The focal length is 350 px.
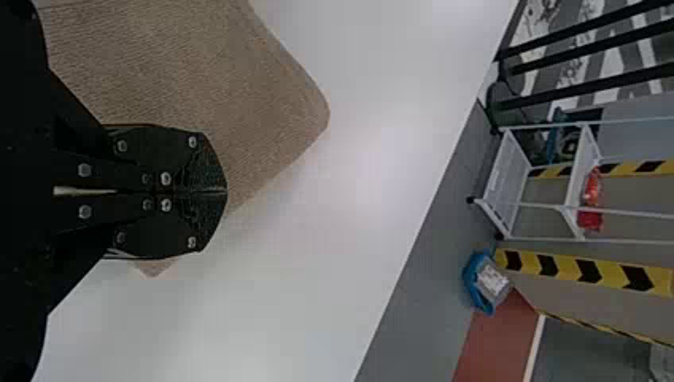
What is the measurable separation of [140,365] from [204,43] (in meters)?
0.243

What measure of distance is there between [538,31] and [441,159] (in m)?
2.791

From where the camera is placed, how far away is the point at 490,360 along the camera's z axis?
2.087 metres

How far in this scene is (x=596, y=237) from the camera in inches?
68.75

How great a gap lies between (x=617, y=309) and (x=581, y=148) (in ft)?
2.991

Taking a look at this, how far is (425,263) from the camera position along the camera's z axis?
1.718 meters

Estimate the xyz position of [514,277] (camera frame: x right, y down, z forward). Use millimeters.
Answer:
(1071, 549, 2137)

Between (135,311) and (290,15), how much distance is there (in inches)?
11.20

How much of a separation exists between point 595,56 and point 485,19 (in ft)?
12.170

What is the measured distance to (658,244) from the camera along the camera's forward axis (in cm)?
150.1

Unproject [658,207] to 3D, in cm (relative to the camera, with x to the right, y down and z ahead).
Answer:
(155.7, 8.9, 168.3)

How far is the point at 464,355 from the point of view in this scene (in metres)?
1.916

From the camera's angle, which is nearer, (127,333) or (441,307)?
(127,333)

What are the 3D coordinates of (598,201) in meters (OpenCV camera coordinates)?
(1.296, 0.060, 1.730)

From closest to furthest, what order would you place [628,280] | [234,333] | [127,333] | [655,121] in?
[127,333] < [234,333] < [628,280] < [655,121]

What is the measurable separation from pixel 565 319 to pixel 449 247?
48.07 inches

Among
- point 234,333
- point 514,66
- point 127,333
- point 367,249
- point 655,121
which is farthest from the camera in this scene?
point 514,66

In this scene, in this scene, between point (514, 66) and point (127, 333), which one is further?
point (514, 66)

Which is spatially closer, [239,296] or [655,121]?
[239,296]

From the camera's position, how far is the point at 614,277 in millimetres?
1650

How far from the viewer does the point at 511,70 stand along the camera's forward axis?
7.411 feet

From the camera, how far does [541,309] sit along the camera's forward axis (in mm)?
2399

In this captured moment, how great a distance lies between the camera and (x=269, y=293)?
30.9 centimetres
